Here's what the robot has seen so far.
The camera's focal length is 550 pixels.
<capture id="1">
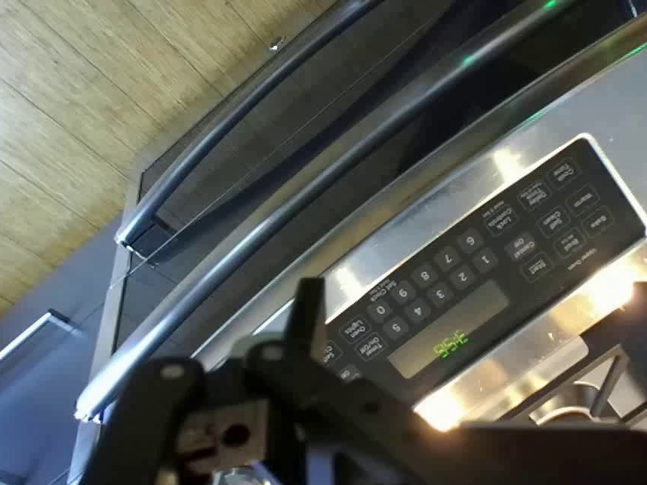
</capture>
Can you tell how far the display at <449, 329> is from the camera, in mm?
About 377 mm
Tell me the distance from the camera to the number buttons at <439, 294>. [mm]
About 368 mm
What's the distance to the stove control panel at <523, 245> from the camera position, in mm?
About 356 mm
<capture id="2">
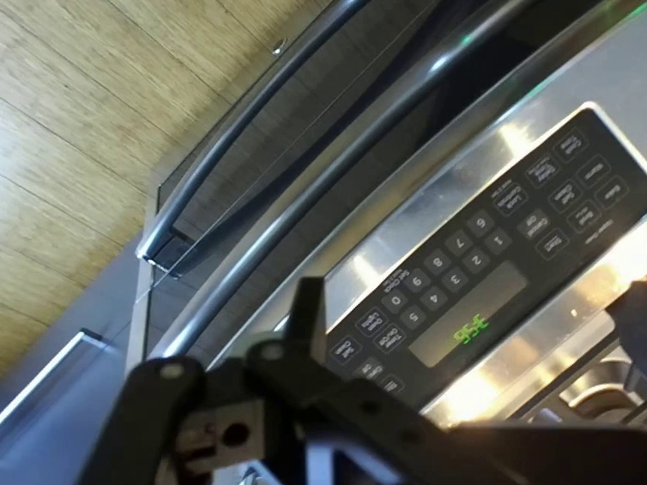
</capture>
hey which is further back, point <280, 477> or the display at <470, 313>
The display at <470, 313>
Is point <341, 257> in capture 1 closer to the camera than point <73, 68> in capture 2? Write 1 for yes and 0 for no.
1
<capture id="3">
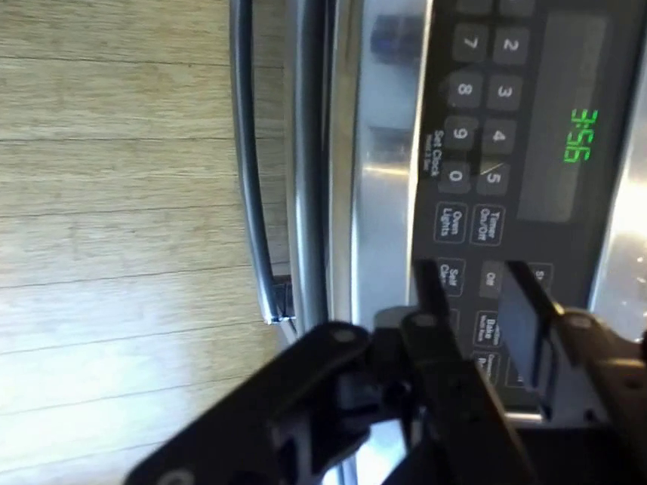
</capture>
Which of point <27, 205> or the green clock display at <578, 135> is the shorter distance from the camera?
The green clock display at <578, 135>
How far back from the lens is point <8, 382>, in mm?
About 1152 mm
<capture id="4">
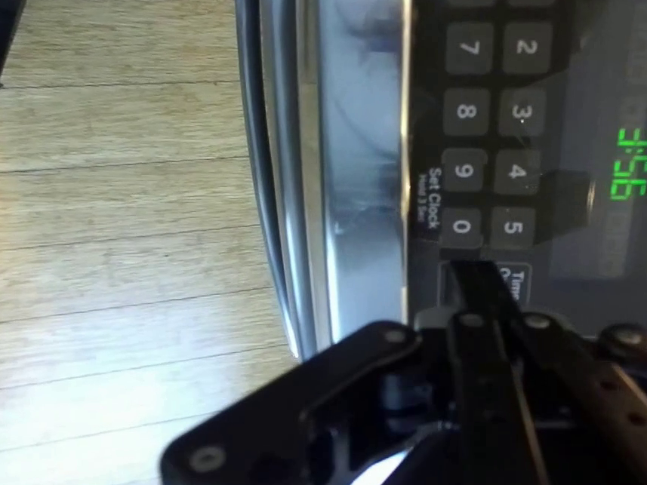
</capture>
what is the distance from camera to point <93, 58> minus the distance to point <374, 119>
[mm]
About 782 mm
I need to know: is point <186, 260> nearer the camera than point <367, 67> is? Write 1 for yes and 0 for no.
0
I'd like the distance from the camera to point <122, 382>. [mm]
About 1160 mm
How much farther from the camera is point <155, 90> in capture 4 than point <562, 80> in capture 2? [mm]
674 mm
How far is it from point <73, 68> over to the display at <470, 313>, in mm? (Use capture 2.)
About 993 mm
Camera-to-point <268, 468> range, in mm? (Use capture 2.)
About 114 mm
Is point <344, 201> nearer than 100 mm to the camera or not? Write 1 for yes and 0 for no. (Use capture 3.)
0
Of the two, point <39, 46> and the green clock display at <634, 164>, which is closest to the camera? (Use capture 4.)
The green clock display at <634, 164>
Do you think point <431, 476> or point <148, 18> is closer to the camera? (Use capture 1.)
Point <431, 476>
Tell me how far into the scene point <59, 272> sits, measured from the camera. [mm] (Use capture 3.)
About 1106 mm
